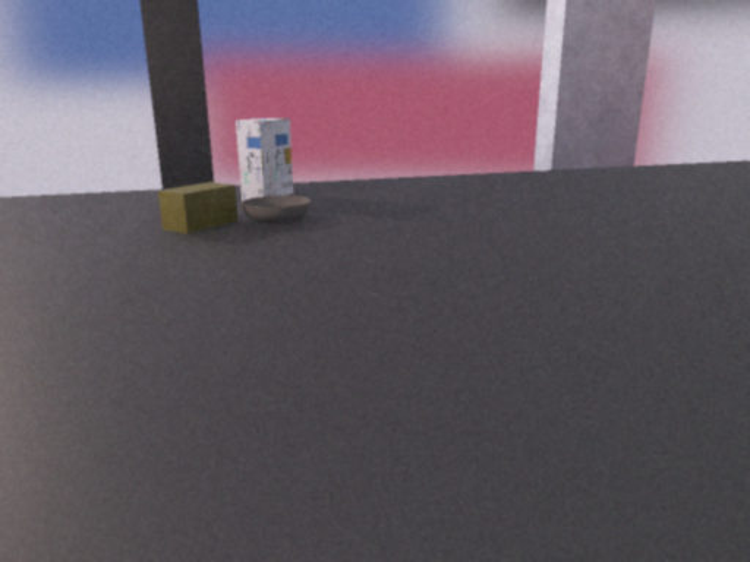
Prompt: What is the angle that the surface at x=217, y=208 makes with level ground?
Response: 90 deg

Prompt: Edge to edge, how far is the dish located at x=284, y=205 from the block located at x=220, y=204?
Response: 0.007 m

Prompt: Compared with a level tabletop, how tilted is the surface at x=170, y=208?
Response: 90 deg

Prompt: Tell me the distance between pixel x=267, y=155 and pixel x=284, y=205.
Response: 0.130 m

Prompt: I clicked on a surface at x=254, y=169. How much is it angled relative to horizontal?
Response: 90 deg

